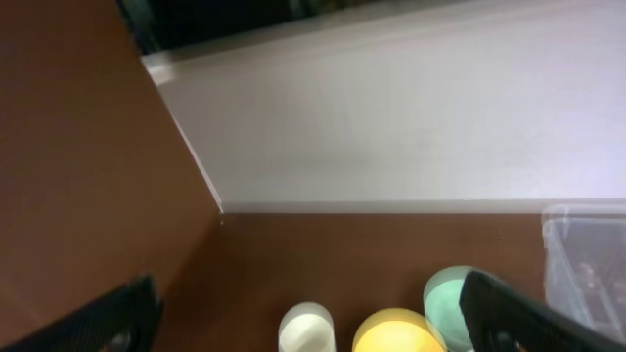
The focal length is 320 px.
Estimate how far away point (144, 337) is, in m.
0.086
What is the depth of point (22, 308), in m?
0.427
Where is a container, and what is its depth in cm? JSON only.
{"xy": [583, 228], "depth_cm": 41.2}
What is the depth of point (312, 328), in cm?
45.3
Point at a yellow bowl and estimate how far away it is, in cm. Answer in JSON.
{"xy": [396, 330], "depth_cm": 45.4}
